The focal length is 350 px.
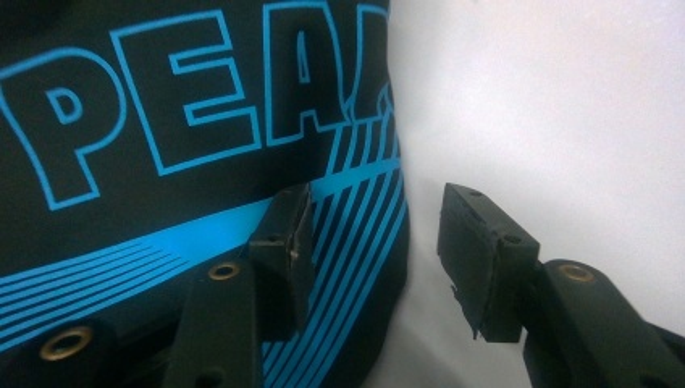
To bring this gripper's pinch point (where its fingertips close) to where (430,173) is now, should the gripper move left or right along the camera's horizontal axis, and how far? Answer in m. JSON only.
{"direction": "right", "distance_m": 0.025}

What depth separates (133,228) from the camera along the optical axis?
9.4cm

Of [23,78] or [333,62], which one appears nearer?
[23,78]

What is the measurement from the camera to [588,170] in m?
0.128

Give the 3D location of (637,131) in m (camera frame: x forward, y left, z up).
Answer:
(0.135, -0.114, 0.024)

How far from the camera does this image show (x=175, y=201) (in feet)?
0.317

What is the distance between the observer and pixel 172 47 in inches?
3.49

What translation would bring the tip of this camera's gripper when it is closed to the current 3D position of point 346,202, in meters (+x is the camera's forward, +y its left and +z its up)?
(0.006, 0.007, 0.003)

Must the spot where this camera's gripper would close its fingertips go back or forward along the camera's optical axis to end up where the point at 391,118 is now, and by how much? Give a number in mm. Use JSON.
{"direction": "forward", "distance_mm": 21}

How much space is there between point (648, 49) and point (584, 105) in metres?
0.048

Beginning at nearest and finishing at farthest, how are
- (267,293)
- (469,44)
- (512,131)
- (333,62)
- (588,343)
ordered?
1. (588,343)
2. (267,293)
3. (333,62)
4. (512,131)
5. (469,44)

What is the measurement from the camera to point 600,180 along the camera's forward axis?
126 millimetres

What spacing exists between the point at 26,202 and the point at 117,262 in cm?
2.5

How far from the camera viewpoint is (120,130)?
90 mm

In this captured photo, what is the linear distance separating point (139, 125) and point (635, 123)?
0.175m

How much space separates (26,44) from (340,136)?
0.083 meters

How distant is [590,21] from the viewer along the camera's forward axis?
165 millimetres

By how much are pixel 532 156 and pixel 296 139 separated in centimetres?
8.9

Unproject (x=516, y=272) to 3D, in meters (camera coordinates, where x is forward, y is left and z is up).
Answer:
(0.070, -0.035, -0.016)

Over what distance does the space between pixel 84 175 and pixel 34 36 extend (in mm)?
33

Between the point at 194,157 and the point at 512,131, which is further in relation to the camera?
the point at 512,131

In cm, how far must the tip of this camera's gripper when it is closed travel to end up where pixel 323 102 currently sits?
3.9

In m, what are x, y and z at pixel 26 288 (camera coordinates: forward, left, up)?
(0.085, 0.077, -0.023)

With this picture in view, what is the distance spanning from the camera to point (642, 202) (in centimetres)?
12.1

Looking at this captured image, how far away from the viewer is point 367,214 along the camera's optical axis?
12.1 centimetres

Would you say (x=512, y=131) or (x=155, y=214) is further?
(x=512, y=131)

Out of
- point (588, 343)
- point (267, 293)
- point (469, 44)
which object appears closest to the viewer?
point (588, 343)
